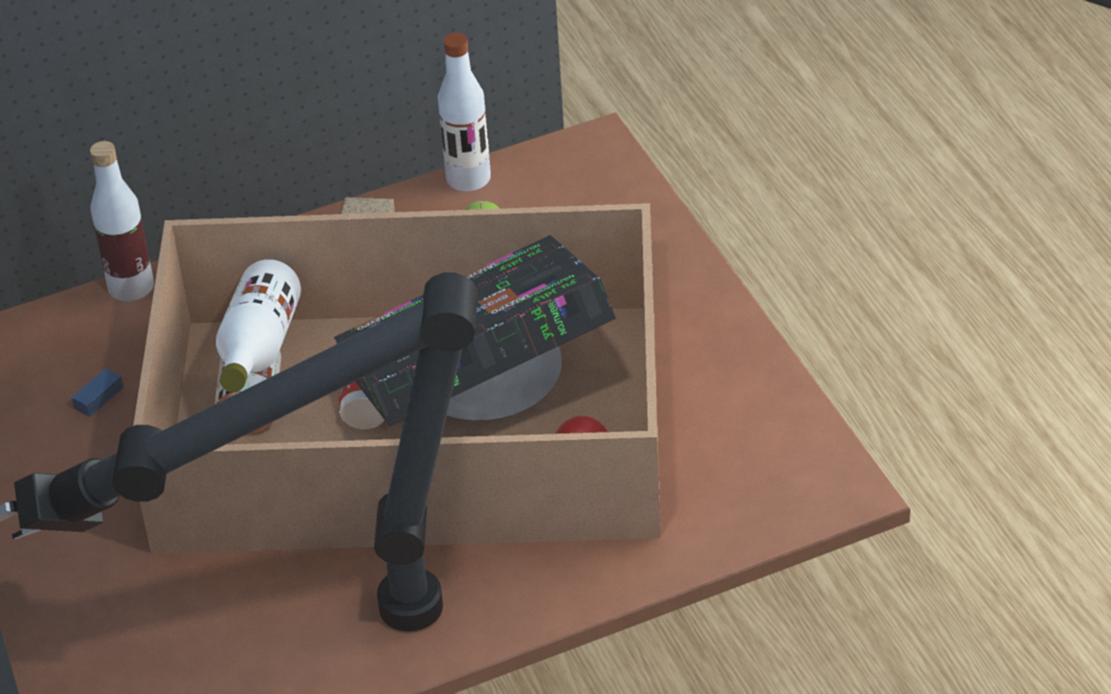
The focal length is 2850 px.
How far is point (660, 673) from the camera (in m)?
4.080
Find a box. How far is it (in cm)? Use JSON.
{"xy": [97, 392], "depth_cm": 352.7}
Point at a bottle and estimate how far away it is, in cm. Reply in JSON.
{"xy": [463, 120], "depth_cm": 371.3}
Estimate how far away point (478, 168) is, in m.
3.777
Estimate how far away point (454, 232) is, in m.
3.525
